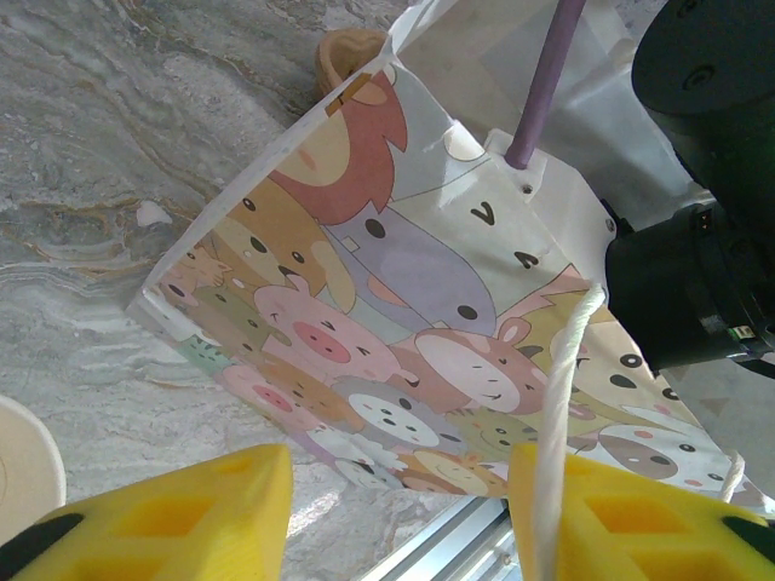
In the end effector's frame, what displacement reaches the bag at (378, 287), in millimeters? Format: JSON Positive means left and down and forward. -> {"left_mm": 7, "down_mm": -6, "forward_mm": 71}
